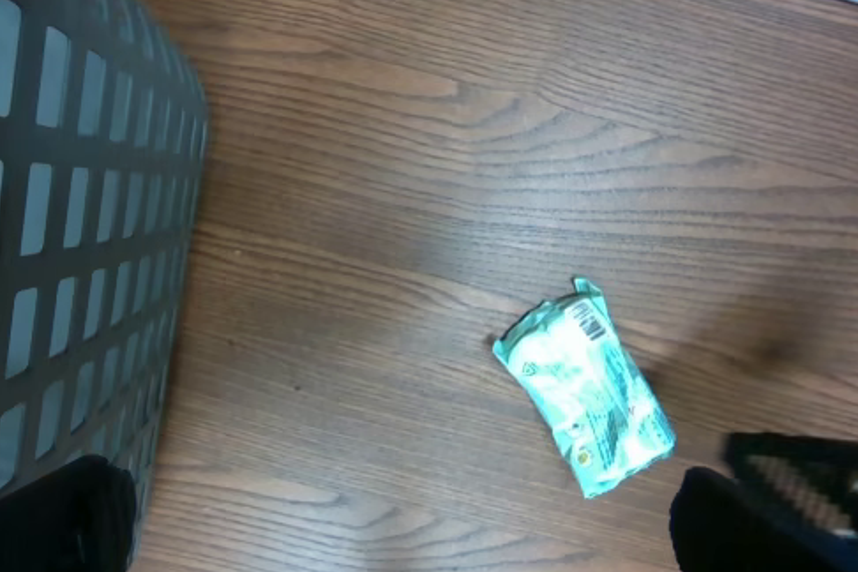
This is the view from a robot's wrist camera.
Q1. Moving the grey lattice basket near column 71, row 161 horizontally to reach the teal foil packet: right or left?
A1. right

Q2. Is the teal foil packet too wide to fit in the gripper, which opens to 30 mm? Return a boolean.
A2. true

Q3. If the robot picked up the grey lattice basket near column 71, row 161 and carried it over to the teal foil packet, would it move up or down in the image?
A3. down

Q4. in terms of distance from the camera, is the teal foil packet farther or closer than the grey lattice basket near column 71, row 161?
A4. farther

